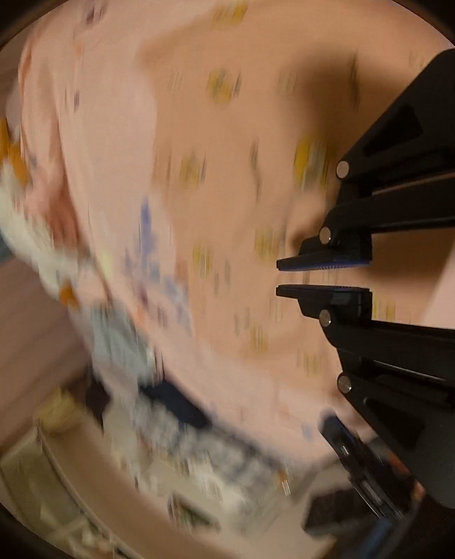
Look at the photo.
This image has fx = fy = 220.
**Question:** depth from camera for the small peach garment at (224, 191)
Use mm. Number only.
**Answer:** 152

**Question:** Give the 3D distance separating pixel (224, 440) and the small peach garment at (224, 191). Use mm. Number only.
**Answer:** 806

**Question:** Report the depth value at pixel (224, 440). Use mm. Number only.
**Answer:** 623

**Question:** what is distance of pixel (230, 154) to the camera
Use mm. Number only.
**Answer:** 130

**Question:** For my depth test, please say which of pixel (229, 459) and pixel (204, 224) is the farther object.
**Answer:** pixel (229, 459)

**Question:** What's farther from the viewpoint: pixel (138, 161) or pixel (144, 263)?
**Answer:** pixel (144, 263)

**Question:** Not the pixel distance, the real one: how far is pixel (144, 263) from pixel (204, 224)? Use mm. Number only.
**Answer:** 166

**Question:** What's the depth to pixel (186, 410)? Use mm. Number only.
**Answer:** 611

